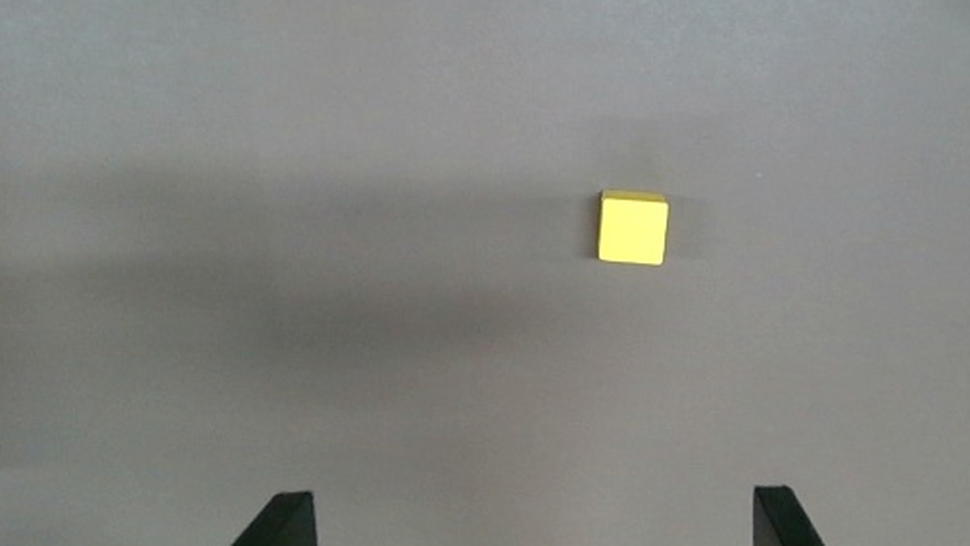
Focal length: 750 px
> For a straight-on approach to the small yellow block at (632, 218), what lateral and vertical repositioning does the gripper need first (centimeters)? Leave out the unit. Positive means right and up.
5.1, 2.3
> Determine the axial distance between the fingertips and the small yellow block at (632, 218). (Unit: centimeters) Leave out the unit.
41.0
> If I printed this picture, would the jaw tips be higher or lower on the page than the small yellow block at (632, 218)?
lower
